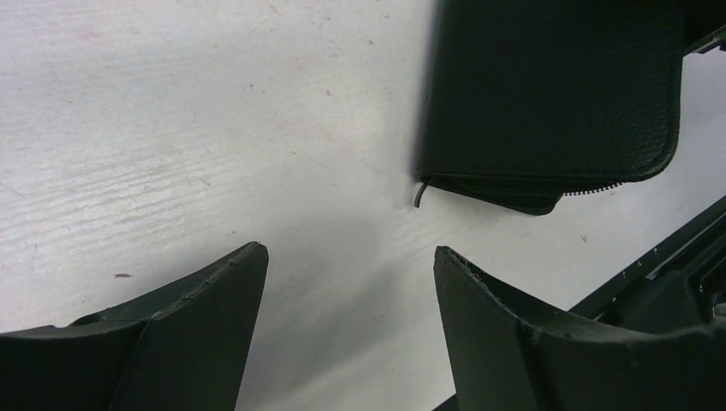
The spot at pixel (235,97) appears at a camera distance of 16.4 centimeters.
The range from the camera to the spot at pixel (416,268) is 19.8 centimeters.
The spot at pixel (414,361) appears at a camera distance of 19.3 centimeters.
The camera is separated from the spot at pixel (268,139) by 16.8 centimeters.
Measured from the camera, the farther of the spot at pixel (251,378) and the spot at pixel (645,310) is the spot at pixel (645,310).
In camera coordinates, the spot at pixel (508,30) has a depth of 18.9 centimeters.
